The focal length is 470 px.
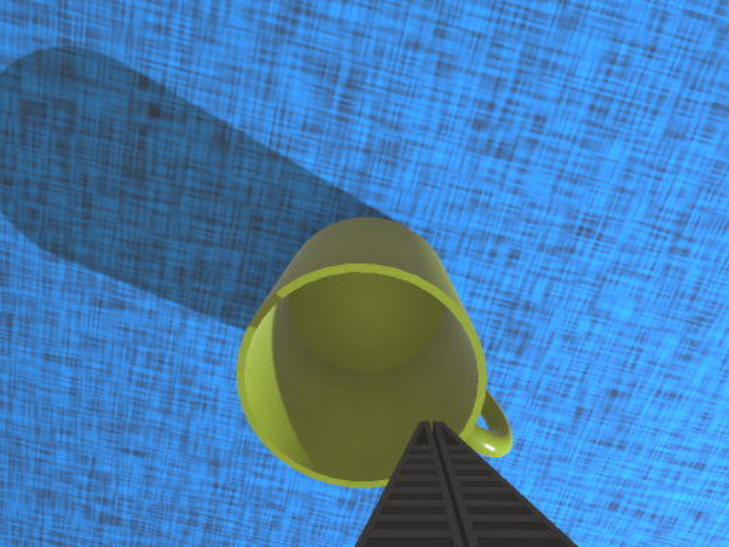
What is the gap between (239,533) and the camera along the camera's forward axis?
306 millimetres

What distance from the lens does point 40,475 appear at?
29.7 cm

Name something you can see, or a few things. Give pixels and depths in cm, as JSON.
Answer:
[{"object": "mug", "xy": [363, 356], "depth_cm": 26.3}]

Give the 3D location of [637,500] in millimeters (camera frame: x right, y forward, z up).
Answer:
(168, 290, -140)

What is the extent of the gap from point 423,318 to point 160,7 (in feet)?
0.652

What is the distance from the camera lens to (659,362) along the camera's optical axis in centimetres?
26.4

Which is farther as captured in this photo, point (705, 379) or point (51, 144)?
point (705, 379)

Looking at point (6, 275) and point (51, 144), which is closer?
point (51, 144)

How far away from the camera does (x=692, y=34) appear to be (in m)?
0.217

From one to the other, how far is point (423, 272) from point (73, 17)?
0.676 ft

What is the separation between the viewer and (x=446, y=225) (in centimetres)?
24.5

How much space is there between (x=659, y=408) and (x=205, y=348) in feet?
0.863

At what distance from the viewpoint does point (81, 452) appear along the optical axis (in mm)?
292

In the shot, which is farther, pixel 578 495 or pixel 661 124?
pixel 578 495

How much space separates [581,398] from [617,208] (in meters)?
0.109

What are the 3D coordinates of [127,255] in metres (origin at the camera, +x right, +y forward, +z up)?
(-0.128, 0.255, 0.010)

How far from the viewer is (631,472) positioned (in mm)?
285

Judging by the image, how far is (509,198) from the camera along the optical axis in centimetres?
24.1
